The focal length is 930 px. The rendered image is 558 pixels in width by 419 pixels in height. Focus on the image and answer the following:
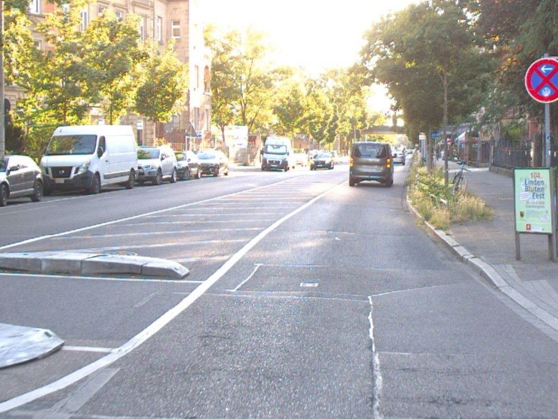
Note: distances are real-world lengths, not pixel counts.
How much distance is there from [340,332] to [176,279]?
3403 millimetres

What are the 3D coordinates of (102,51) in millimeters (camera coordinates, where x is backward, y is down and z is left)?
(-43068, -6904, 8094)

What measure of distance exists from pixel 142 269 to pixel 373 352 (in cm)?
470

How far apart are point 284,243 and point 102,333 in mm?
8267

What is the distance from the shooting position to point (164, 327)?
8696 mm

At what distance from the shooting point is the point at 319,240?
17.2 metres

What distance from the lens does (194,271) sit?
12.8 metres

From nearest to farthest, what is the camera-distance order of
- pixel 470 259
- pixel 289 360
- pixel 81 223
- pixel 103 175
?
pixel 289 360
pixel 470 259
pixel 81 223
pixel 103 175

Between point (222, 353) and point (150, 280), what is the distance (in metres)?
4.03

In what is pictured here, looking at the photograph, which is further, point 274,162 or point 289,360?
point 274,162

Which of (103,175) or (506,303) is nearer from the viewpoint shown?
(506,303)

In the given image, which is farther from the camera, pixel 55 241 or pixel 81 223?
pixel 81 223

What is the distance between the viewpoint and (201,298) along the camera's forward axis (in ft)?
34.6

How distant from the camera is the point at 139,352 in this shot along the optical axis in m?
7.69

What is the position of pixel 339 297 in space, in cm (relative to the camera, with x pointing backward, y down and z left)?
(-1091, 98, -71)

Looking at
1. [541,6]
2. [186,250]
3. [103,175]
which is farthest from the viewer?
[103,175]

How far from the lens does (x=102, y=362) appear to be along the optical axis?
7333mm

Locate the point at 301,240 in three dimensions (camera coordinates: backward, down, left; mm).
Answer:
(-17247, 539, -421)

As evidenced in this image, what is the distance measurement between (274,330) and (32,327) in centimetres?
225

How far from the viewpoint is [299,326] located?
29.6 feet

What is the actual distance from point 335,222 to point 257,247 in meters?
6.25

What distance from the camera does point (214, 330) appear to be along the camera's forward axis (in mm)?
8589

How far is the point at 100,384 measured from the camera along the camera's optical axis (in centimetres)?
655
